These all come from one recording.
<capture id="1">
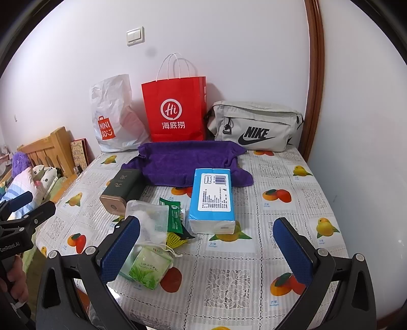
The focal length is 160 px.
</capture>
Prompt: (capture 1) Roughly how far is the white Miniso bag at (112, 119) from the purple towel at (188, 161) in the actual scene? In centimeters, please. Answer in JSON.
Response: {"answer_cm": 34.4}

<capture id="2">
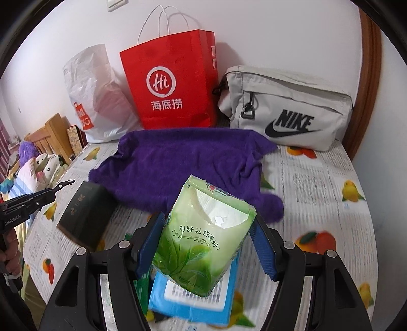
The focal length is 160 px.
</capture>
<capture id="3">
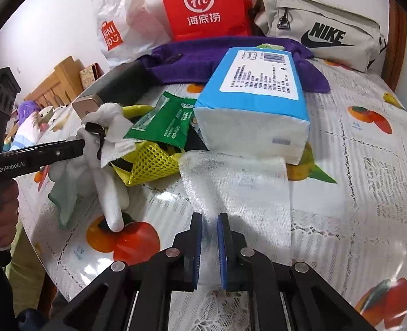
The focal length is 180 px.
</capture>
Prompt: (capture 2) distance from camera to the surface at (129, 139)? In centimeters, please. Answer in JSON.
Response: {"answer_cm": 38.8}

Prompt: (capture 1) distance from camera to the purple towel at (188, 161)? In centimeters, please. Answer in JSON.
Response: {"answer_cm": 52.6}

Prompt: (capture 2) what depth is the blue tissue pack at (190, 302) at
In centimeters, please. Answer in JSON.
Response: {"answer_cm": 11.9}

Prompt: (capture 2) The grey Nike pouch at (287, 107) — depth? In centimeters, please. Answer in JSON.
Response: {"answer_cm": 28.7}

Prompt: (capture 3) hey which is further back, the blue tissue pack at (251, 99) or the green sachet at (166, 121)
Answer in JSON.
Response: {"answer": "green sachet"}

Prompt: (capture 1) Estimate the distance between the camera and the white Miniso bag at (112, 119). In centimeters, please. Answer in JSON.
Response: {"answer_cm": 49.5}

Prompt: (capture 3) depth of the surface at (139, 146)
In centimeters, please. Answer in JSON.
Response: {"answer_cm": 14.0}

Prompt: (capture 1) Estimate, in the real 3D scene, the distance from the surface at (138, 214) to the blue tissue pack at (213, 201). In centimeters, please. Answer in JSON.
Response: {"answer_cm": 15.2}

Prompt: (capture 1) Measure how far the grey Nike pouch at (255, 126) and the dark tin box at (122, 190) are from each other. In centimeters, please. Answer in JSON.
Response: {"answer_cm": 47.7}

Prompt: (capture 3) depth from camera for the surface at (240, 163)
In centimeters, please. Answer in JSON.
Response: {"answer_cm": 15.3}

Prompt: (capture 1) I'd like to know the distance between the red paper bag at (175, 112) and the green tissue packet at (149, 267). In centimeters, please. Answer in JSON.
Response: {"answer_cm": 51.2}

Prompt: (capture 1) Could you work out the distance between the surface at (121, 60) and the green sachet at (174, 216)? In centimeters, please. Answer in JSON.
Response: {"answer_cm": 73.6}

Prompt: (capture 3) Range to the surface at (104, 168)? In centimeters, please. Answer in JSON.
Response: {"answer_cm": 14.0}

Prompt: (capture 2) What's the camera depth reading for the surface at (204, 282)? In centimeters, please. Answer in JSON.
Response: {"answer_cm": 8.3}

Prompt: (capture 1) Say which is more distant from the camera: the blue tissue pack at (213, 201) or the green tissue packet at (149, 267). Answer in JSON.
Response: {"answer": "blue tissue pack"}

